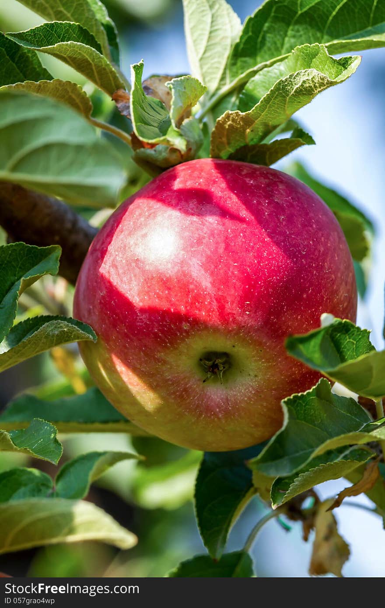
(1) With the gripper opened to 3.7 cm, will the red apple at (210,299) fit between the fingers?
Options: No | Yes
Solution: No
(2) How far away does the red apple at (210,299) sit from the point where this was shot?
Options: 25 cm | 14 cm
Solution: 25 cm
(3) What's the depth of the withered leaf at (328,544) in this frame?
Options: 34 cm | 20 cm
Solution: 34 cm
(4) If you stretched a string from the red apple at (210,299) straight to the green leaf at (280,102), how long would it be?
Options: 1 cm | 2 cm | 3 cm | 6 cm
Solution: 6 cm
